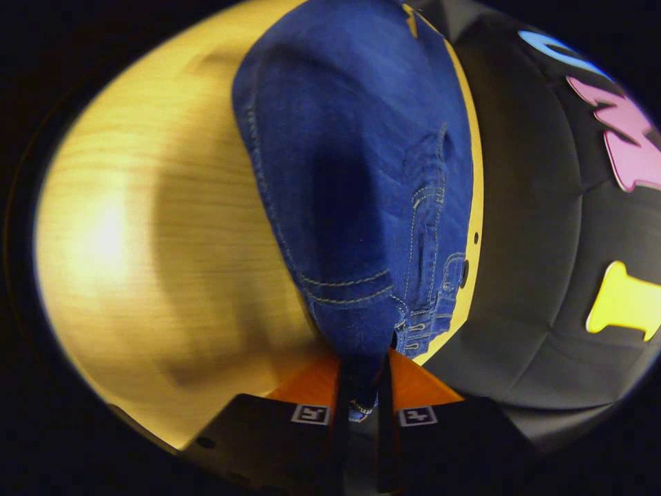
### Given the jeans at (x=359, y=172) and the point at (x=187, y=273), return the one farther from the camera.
The jeans at (x=359, y=172)

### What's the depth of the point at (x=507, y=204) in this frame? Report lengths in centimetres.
34.0 centimetres

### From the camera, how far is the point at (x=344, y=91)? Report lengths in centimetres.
9.0 centimetres

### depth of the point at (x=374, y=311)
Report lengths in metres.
0.104 metres

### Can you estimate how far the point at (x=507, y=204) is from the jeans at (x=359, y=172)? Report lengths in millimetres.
430 millimetres

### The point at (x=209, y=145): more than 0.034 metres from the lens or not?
Yes

